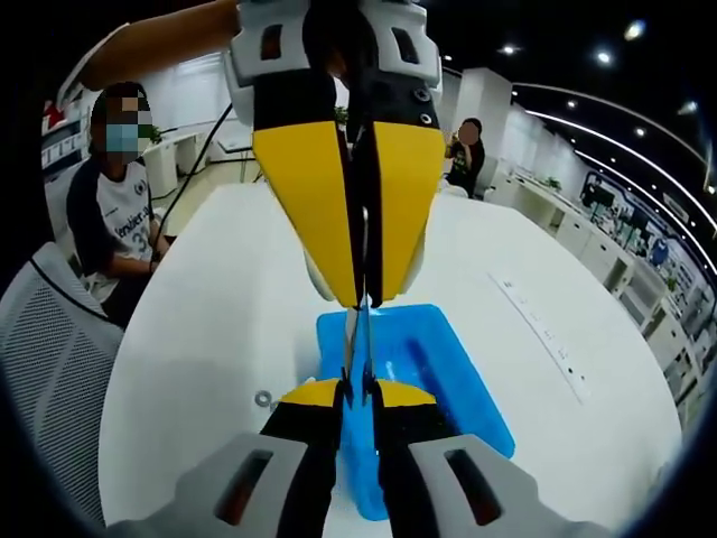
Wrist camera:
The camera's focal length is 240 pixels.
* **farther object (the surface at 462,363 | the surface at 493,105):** The surface at 493,105.
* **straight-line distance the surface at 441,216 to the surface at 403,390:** 57 cm.
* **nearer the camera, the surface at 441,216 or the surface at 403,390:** The surface at 403,390.
